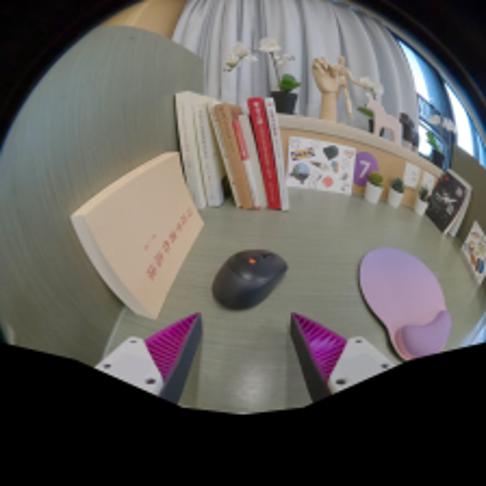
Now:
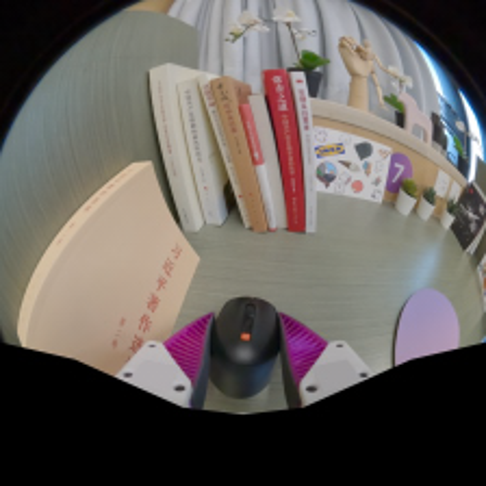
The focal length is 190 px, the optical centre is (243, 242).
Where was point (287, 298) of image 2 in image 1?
[265, 244]
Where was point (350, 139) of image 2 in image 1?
[319, 144]
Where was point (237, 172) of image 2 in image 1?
[231, 165]
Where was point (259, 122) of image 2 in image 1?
[245, 132]
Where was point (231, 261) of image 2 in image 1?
[226, 225]
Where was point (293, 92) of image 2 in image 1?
[266, 112]
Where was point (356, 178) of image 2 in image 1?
[326, 175]
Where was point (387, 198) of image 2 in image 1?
[356, 190]
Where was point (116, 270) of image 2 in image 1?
[156, 204]
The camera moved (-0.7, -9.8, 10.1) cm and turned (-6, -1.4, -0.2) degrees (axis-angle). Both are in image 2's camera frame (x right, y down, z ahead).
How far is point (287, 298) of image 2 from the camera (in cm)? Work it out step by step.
In image 1: (265, 244)
Lens distortion: small
Corrected for the turn = (265, 244) rotated by (6, 1.4, 0.2) degrees = (270, 224)
Shift in y = 224 - 298 = -74 px
Pixels from centre = 224 - 242 = -18 px
Depth = (focal length · move down - pixels from centre · move ahead) / shift = (190 · (-9.8) - (-18) · 10.1) / (-74) = (-1862 - (-181.8)) / (-74) = -1680.2 / (-74) = 22.7 cm
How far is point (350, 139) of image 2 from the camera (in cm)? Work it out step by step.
In image 1: (319, 144)
Lens distortion: too large to triangulate
Depth by eye ≈ 32.2 cm
